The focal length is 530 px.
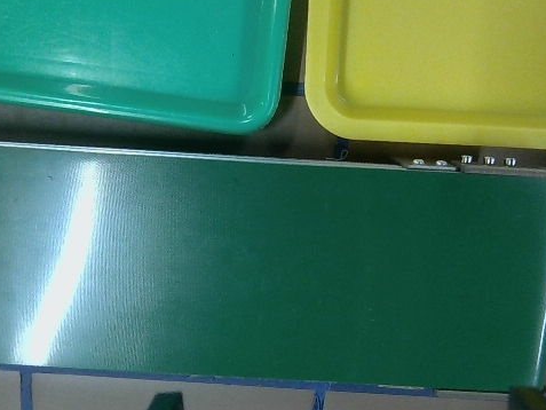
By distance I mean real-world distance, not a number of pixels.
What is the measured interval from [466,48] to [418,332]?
20.6 cm

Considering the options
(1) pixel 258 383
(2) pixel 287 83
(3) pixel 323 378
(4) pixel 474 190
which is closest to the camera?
(4) pixel 474 190

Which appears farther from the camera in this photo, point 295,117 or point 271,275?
point 295,117

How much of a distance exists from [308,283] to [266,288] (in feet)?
0.093

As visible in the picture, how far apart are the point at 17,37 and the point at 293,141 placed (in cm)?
21.3

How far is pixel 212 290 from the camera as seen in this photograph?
35.6 cm

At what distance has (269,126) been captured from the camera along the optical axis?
39.9 centimetres

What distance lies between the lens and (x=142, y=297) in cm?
36.0

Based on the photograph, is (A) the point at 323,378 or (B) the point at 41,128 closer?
(A) the point at 323,378

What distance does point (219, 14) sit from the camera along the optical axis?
384 mm

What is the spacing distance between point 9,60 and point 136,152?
0.141 meters

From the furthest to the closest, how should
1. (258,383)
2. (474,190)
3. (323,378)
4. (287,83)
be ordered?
1. (258,383)
2. (287,83)
3. (323,378)
4. (474,190)

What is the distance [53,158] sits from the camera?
344 mm

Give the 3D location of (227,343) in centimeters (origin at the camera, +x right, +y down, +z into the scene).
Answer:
(-3.1, 9.4, 36.2)

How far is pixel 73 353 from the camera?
1.214ft

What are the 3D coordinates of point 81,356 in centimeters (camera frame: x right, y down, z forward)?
(-13.0, 10.4, 37.0)

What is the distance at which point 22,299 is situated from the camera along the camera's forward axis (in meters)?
0.365

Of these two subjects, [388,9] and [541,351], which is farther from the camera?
[388,9]

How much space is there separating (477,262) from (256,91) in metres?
0.193

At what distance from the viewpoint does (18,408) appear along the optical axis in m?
0.462

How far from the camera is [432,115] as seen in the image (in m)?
0.378

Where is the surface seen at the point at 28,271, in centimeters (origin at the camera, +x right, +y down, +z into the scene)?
(-16.2, 4.4, 36.1)

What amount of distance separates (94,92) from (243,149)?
11.4cm
